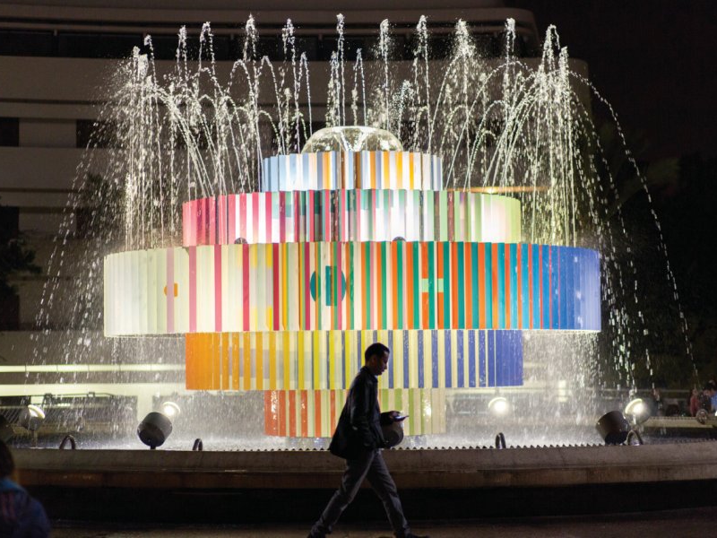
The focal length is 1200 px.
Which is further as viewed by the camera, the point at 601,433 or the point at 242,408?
the point at 242,408

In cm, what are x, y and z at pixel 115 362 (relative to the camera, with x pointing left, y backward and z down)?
(817, -4037, 314)

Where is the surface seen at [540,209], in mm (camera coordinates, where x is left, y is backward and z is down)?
(-5512, -36292, -1801)

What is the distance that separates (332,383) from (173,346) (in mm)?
29911

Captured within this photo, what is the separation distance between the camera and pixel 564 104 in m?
40.0

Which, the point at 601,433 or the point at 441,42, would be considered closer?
the point at 601,433

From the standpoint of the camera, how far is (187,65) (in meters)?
44.3

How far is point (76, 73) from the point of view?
144 feet

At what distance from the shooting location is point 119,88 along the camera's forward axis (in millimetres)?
44627

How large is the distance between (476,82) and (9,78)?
1716 cm

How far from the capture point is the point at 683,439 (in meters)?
14.0

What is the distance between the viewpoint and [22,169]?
4326 cm

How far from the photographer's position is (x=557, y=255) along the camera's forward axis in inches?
488

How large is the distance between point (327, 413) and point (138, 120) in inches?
1348

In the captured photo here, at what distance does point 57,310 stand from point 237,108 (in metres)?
9.89

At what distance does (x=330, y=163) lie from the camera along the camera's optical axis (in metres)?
13.3

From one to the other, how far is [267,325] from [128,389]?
28807mm

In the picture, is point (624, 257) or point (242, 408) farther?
point (624, 257)

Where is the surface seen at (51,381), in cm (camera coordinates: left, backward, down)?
(1027, -4023, 376)

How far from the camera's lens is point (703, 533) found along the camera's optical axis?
30.0 feet

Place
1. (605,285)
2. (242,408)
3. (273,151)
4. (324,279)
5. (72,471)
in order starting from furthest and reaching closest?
(273,151) → (605,285) → (242,408) → (324,279) → (72,471)

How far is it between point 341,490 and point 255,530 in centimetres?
174

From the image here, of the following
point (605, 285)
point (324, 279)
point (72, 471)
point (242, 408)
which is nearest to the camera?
point (72, 471)
